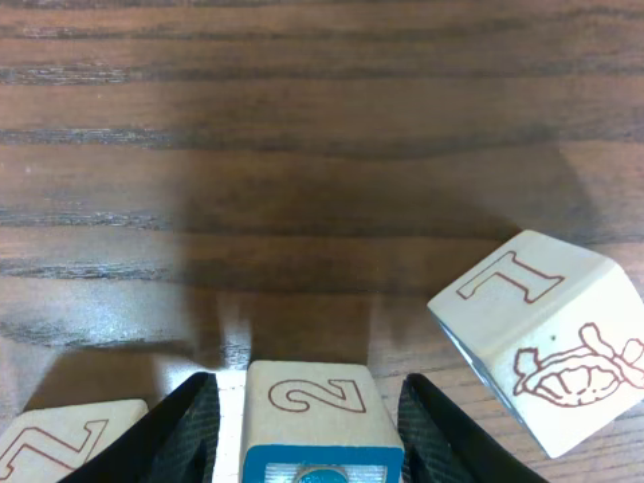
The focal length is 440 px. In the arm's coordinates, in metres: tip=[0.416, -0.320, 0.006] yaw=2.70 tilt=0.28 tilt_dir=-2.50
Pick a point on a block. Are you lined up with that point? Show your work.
Block: pixel (550, 328)
Going straight down, the gripper lands at: (301, 396)
Gap right in the image ~ 0.042 m
Gap up in the image ~ 0.022 m
Image right, in the arm's axes = (cos(yaw), sin(yaw)) = (cos(2.70), sin(2.70)) = (-0.904, 0.427)
Image up, in the arm's axes = (-sin(yaw), cos(yaw)) = (-0.427, -0.904)
Move = gap right * image right + gap up * image up = 0.042 * (-0.904, 0.427) + 0.022 * (-0.427, -0.904) = (-0.047, -0.002) m
Target = tip + move = (0.416, -0.320) + (-0.047, -0.002) = (0.369, -0.322) m
Length of the move = sqrt((-0.047)**2 + (-0.002)**2) = 0.047 m
Lined up (within 0.02 m)? 0.047 >= 0.02, so no
